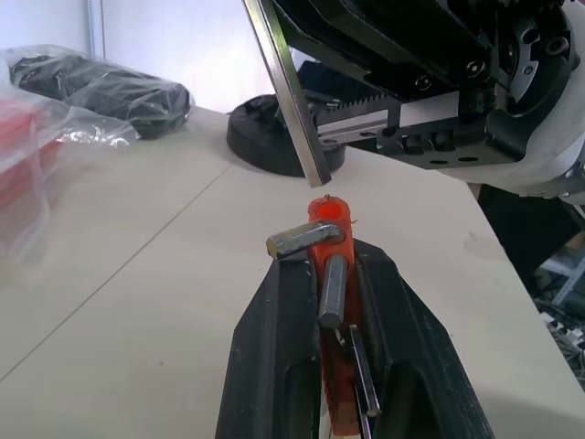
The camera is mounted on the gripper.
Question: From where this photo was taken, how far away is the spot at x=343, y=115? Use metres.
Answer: 0.127 metres

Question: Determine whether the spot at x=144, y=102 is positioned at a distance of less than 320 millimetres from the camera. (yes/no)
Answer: No

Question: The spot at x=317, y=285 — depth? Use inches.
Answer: 3.1 inches

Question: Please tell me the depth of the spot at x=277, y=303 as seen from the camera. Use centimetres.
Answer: 6.6 centimetres

